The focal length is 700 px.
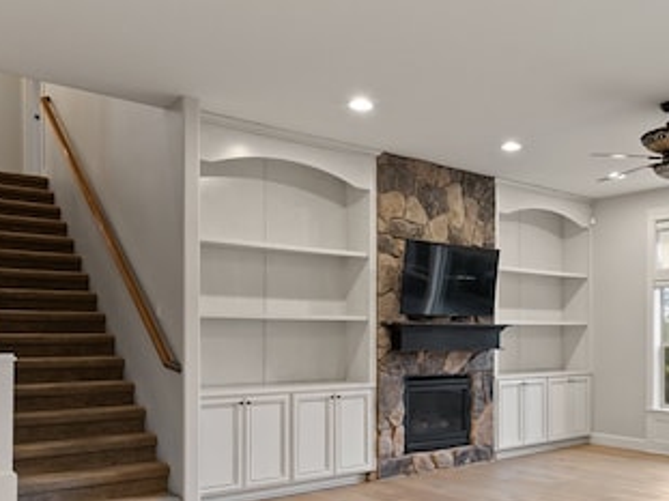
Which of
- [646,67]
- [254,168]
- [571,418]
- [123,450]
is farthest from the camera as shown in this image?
[571,418]

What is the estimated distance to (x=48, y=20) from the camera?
4.08m

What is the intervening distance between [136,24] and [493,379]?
15.8 feet

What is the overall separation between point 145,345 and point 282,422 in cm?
123

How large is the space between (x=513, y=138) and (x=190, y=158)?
103 inches

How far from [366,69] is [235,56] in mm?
790

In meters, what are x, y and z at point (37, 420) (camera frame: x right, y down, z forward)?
(-2.09, 1.24, 5.27)

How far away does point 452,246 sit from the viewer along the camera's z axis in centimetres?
687

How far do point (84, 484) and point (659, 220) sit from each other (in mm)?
6229

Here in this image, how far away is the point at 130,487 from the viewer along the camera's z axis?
5.05 m

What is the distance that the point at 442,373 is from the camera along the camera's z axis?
6.85m

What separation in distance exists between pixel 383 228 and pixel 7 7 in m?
3.52

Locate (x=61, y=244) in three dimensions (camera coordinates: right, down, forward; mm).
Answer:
(-2649, -20, 7481)

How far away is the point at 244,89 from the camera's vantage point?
16.8 feet

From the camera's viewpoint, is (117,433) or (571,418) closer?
(117,433)

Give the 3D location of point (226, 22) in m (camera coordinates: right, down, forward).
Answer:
(-0.54, -1.18, 4.03)

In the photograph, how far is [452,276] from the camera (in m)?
6.88

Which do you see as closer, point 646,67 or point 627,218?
point 646,67

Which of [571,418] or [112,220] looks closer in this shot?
[112,220]

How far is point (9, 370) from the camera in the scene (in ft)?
14.5

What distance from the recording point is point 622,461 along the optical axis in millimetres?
6832

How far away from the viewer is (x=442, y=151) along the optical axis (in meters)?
6.57

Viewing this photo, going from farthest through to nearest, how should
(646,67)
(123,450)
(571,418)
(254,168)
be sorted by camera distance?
(571,418), (254,168), (123,450), (646,67)
